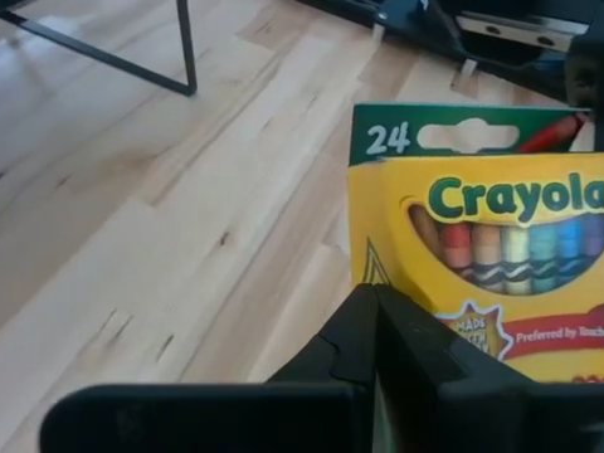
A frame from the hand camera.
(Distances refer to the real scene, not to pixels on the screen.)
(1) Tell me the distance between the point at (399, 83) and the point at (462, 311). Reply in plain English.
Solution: The point at (399, 83) and the point at (462, 311) are 0.364 m apart.
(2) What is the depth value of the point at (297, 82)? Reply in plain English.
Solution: From the viewpoint of this photo, the point at (297, 82) is 0.393 m away.
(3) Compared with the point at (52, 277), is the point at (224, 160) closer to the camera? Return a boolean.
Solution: false
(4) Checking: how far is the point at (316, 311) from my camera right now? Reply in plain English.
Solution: The estimated depth of the point at (316, 311) from the camera is 0.257 m.
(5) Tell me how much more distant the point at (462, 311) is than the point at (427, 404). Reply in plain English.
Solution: Relative to the camera, the point at (462, 311) is deeper than the point at (427, 404) by 0.038 m.
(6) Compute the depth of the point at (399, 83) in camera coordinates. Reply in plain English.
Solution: Relative to the camera, the point at (399, 83) sits at a depth of 0.416 m.
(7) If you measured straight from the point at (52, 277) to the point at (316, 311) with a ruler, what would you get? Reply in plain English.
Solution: A straight line from the point at (52, 277) to the point at (316, 311) would be 0.157 m long.
